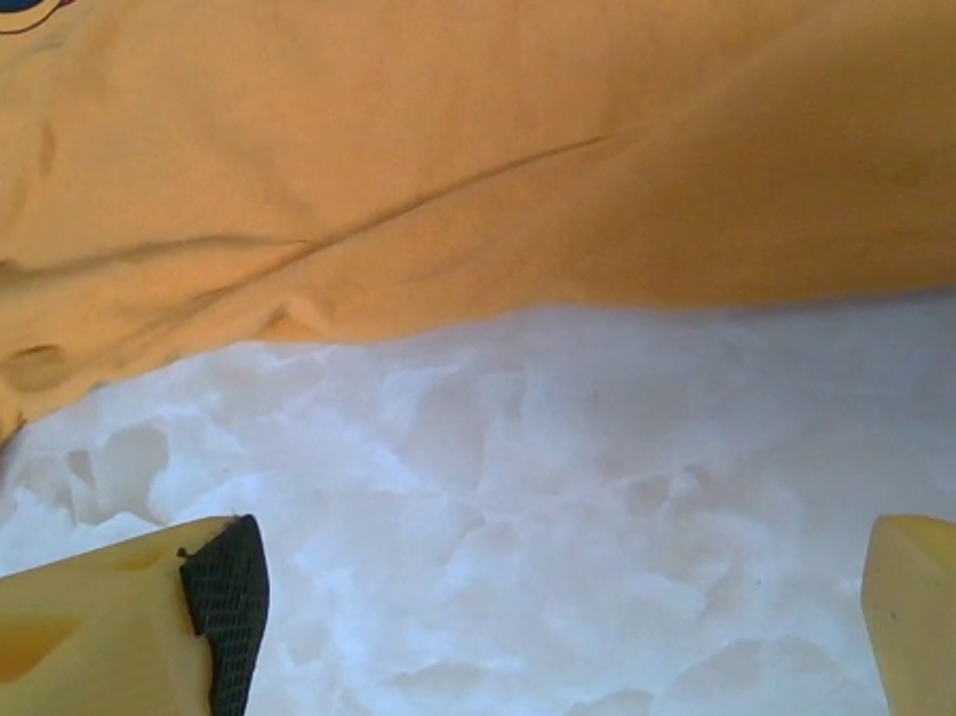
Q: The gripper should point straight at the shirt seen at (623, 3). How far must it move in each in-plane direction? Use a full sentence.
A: The sideways and vertical offset from the gripper's axis to the shirt seen at (623, 3) is 0.6 inches right and 1.4 inches up.
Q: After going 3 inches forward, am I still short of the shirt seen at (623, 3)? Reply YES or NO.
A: YES
